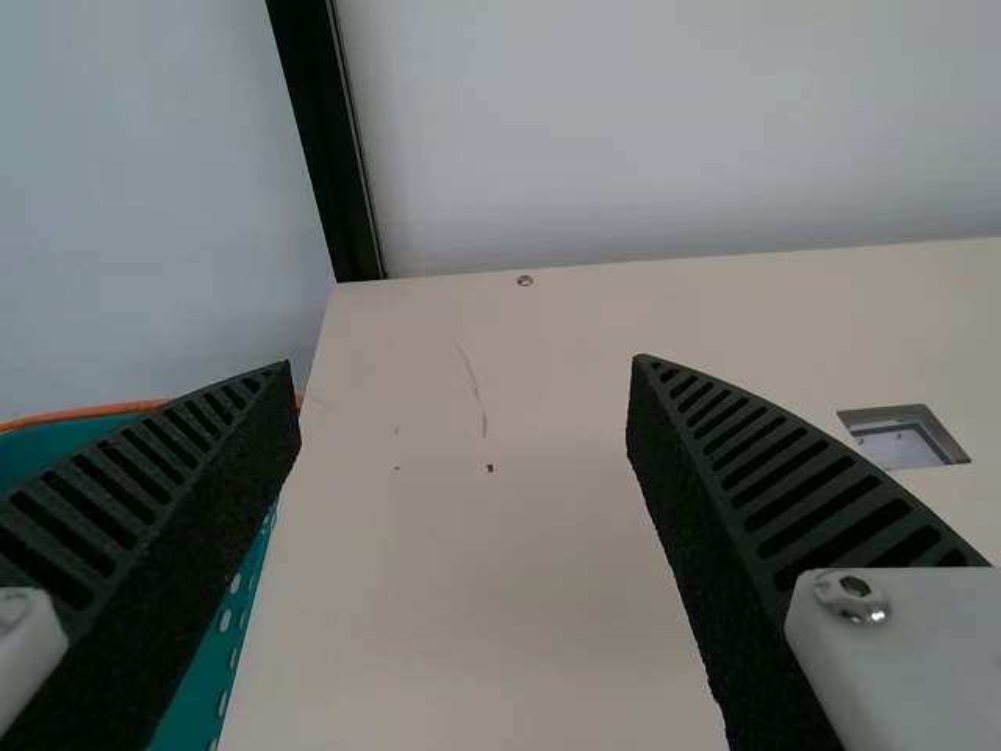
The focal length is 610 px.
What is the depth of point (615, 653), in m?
0.29
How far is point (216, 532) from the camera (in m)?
0.10
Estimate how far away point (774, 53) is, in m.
0.47
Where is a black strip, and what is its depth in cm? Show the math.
Pixel: (329, 86)
Opposite edges: (301, 145), (358, 131)
Size in the image = √((358 − 301)² + (145 − 131)²) = 59 px
Real size ≈ 4.2 cm
Depth = focal length × real size / size in the image = 610 × 4.2 / 59 = 43.4 cm
